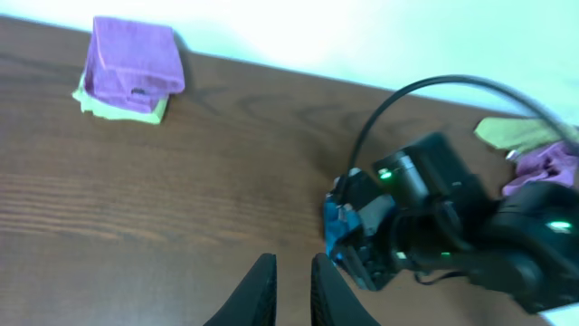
Let's figure out how wide the purple cloth at (x=133, y=69) is. Report lengths in inches.
=> 5.7
